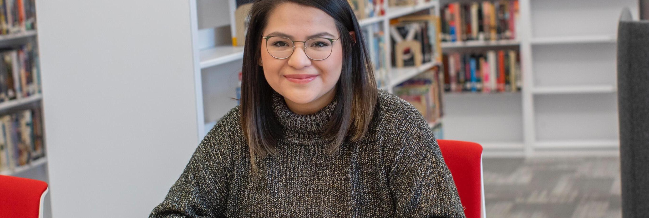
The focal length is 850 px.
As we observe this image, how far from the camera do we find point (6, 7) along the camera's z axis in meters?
3.72

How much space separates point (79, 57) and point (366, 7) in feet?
5.05

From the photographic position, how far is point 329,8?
139cm

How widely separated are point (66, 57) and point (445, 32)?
131 inches

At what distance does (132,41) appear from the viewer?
2199 mm

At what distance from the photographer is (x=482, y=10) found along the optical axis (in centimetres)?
512

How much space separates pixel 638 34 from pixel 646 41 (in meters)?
0.02

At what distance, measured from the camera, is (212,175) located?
4.74 ft

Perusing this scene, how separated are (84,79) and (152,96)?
191 millimetres

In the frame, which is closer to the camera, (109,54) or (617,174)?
(109,54)

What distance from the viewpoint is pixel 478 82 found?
524 centimetres

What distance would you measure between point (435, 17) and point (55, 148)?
2.36 meters

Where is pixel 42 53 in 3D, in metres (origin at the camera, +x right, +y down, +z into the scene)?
(-0.74, -0.15, 2.26)

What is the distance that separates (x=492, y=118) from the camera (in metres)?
5.49

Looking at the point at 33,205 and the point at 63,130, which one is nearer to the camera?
the point at 33,205

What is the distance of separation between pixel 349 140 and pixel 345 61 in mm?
130

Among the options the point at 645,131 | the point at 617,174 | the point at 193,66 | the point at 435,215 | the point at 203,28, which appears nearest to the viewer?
the point at 435,215

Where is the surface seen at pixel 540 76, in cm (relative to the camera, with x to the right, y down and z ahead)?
(134, -20, 529)

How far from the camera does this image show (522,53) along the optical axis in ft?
16.8

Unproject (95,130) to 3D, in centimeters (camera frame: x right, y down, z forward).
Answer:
(-61, 6, 227)

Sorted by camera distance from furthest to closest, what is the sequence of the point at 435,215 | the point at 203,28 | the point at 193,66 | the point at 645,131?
the point at 203,28, the point at 193,66, the point at 645,131, the point at 435,215

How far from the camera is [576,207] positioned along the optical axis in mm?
4006
